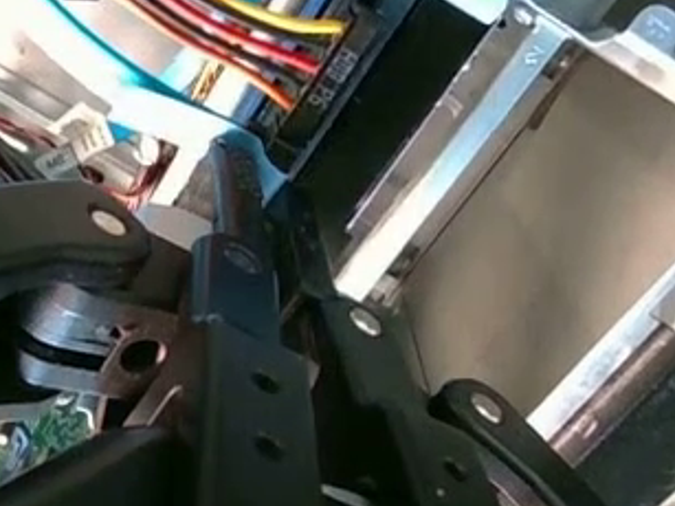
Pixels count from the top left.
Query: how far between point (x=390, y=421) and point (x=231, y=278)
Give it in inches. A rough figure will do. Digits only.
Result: 1
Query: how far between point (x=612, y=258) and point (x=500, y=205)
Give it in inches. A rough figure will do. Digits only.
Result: 3
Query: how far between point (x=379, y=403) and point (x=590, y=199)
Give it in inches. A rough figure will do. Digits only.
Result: 6
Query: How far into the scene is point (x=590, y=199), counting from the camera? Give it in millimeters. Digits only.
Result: 235
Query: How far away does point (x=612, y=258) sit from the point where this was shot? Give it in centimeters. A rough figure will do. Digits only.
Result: 21
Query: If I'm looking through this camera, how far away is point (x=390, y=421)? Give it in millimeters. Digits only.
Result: 100
